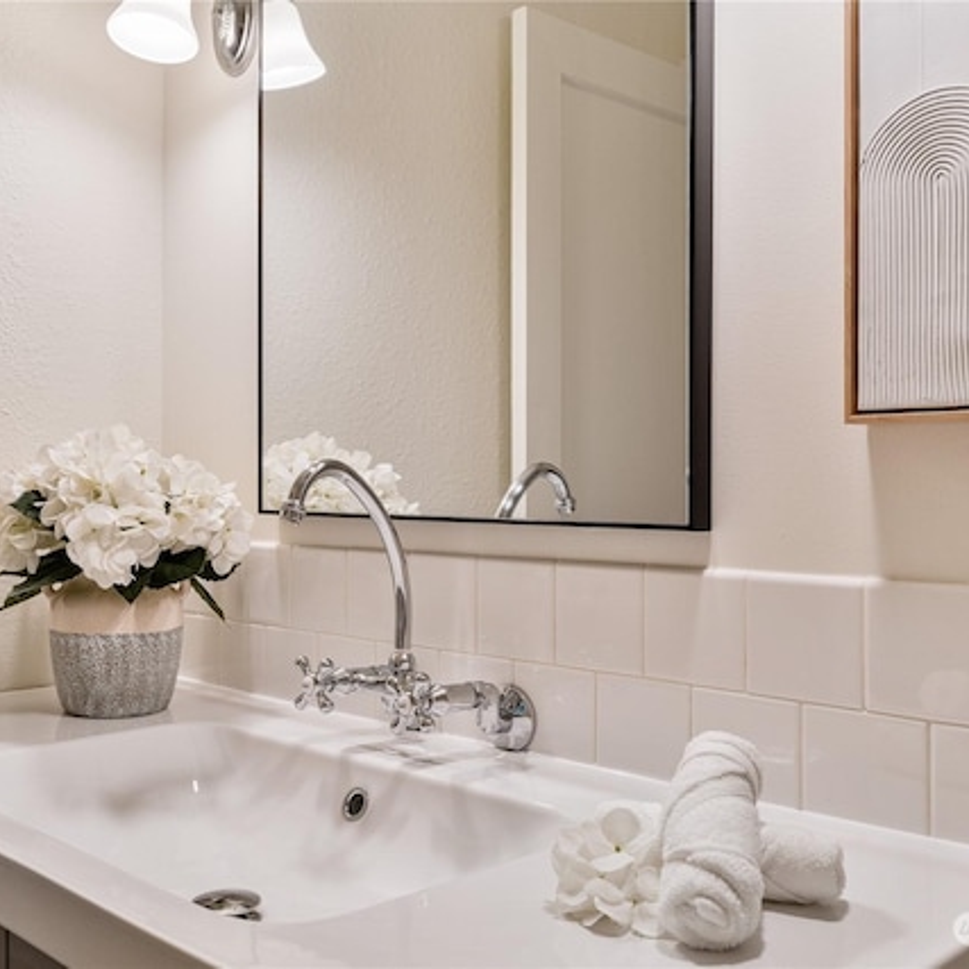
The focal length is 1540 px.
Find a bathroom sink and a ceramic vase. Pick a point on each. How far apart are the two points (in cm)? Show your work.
Bathroom sink: pixel (255, 813), depth ≈ 152.7 cm
Ceramic vase: pixel (114, 650), depth ≈ 161.8 cm
Offset across the image ≈ 21.7 cm
Depth offset = 161.8 − 152.7 = 9.1 cm
Straight-line distance = √(offset across the image² + depth offset²) = √(21.7² + 9.1²) = 23.5 cm
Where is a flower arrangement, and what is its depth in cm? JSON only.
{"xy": [114, 520], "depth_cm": 156.1}
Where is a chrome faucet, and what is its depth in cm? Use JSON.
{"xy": [400, 668], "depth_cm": 146.0}
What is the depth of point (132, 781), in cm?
156.1
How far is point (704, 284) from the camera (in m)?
1.339
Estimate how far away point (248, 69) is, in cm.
182.4
